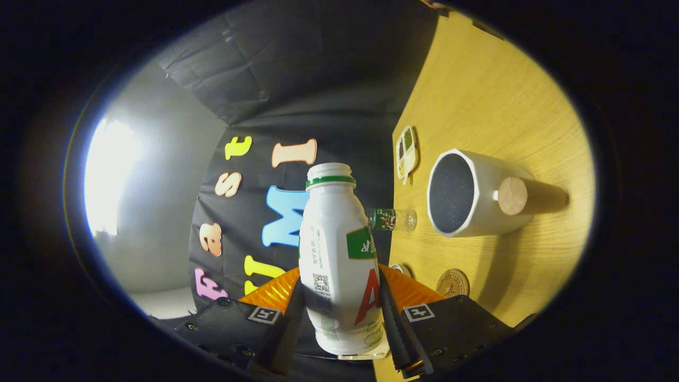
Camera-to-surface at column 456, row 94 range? approximately 20.6 centimeters
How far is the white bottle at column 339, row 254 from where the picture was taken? approximately 9.7 centimeters
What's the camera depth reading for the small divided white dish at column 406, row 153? approximately 47.6 centimeters
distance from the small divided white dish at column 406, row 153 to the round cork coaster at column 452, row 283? approximately 41.8 centimeters
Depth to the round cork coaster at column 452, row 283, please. approximately 16.8 centimeters
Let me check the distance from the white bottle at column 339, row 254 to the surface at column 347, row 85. approximately 99.4 centimeters
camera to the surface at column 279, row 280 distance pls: approximately 10.2 centimeters
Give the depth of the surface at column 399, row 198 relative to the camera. approximately 53.8 centimeters
